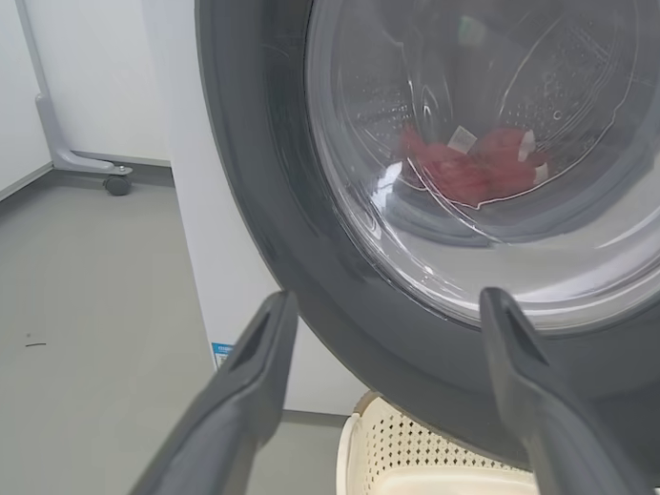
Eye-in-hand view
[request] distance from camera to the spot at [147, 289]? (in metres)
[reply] around 0.880 m
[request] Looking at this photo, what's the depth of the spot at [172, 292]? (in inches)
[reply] around 34.4 in
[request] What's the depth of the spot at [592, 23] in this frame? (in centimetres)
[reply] around 35.7 cm
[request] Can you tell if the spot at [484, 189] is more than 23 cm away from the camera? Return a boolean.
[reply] true
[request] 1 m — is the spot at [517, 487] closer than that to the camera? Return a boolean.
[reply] true
